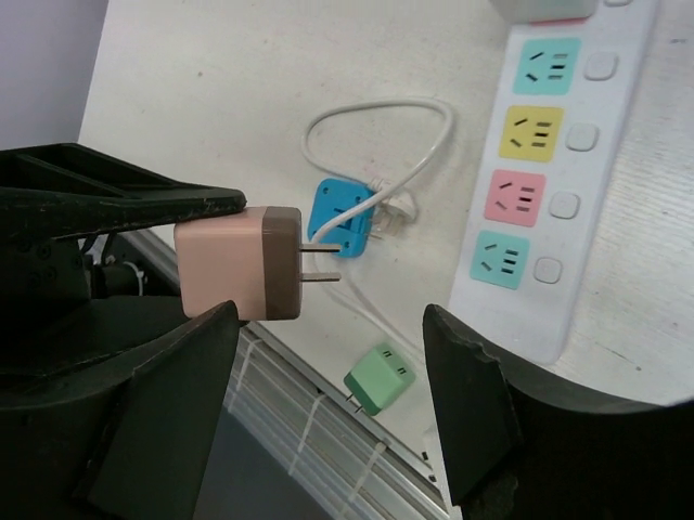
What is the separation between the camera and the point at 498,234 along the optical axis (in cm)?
28.4

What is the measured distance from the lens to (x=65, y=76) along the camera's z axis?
657 millimetres

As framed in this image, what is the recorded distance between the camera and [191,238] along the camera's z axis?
0.15 meters

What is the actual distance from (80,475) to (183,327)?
5.5cm

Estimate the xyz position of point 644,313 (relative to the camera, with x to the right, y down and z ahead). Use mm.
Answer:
(187, 30, 265)

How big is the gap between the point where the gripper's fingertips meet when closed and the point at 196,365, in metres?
0.05

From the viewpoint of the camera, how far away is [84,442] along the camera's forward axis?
0.210 ft

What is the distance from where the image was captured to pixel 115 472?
0.239ft

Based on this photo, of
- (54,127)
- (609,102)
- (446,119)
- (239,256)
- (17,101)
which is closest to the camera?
(239,256)

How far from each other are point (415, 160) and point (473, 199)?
7.5cm

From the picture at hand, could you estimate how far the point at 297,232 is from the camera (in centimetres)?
15.4

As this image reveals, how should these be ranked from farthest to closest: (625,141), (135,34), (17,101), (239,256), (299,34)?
1. (17,101)
2. (135,34)
3. (299,34)
4. (625,141)
5. (239,256)

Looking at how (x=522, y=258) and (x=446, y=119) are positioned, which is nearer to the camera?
(x=522, y=258)

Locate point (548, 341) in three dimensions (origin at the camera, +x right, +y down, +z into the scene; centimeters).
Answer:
(12.8, 4.8, 26.9)

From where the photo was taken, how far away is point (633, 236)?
267 millimetres

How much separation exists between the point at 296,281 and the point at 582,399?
0.352 feet

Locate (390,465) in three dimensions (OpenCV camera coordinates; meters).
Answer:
(0.038, 0.176, 0.373)

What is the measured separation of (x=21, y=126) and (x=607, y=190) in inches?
30.95

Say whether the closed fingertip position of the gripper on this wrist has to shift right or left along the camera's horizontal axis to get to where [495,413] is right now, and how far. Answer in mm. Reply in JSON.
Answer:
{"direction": "right", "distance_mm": 34}

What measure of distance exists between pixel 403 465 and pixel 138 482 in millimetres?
328

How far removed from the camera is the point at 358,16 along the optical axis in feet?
1.23

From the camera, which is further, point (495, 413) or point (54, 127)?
point (54, 127)

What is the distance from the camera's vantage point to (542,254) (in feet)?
0.88

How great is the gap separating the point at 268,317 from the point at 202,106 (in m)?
0.42

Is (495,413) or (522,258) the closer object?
(495,413)

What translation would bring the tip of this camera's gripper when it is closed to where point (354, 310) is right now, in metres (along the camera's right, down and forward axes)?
(0.012, 0.023, 0.236)

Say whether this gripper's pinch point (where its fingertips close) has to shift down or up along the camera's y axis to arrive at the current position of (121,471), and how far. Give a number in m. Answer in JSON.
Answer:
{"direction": "down", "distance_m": 0.020}
